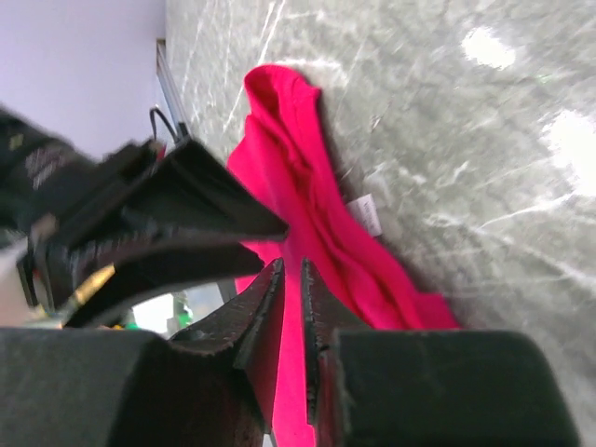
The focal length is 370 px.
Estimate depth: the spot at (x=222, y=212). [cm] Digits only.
20.7

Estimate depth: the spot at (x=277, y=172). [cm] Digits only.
25.7

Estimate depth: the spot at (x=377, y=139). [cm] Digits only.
19.7

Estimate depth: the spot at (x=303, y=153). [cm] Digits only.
25.2

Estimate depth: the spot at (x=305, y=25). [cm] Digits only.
23.8

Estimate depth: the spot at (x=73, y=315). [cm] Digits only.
19.5

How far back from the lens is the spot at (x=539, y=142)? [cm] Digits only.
12.5

